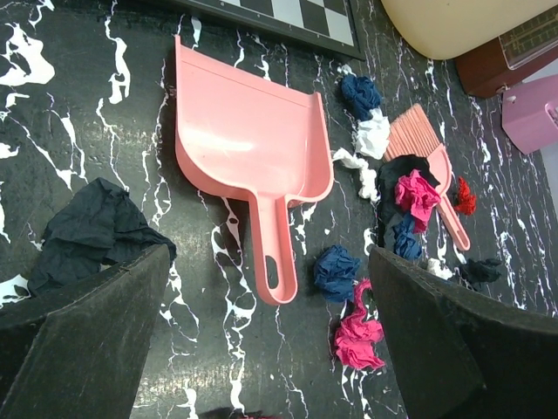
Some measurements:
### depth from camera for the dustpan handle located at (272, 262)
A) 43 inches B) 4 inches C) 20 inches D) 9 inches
D

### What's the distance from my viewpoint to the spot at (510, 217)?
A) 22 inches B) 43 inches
A

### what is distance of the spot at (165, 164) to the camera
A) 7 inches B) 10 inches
B

